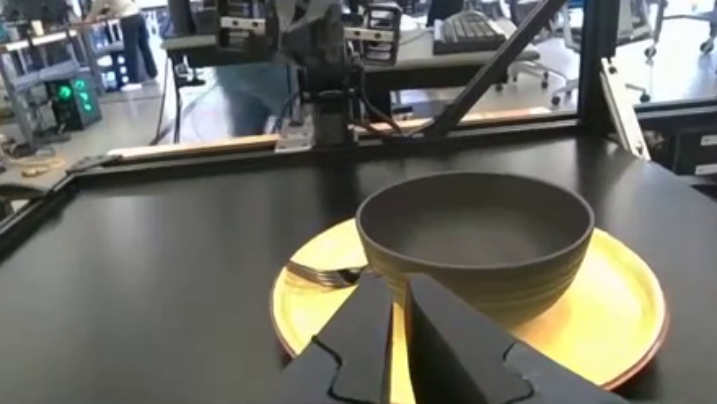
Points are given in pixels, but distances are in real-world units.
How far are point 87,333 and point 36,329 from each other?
48 mm

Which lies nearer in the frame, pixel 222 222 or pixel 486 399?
pixel 486 399

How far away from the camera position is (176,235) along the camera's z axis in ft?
1.790

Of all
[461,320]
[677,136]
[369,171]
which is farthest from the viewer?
[677,136]

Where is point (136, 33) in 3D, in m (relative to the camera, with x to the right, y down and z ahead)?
(-2.131, -1.614, 5.011)

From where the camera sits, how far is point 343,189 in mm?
614

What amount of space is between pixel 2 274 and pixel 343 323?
21.60 inches

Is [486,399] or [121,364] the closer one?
[486,399]

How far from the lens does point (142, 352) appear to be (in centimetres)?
37.4

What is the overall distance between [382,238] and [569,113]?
1.634ft

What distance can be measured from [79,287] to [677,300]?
0.483m

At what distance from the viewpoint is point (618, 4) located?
67.1cm

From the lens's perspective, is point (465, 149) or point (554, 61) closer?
point (465, 149)

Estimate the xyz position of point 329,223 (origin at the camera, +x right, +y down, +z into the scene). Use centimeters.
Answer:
(-2.9, 2.2, 53.5)

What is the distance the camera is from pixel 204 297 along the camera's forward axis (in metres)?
0.432

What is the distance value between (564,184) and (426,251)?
9.82 inches

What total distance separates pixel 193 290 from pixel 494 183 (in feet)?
0.863

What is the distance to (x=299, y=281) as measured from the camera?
15.99 inches

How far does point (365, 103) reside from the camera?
2.402 ft

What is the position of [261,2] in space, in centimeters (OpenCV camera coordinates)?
(-9.7, -19.9, 52.6)

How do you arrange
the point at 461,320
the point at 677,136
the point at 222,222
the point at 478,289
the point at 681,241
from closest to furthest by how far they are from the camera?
the point at 461,320 < the point at 478,289 < the point at 681,241 < the point at 222,222 < the point at 677,136

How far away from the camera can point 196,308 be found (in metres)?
0.418

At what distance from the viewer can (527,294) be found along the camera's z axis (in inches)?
11.62
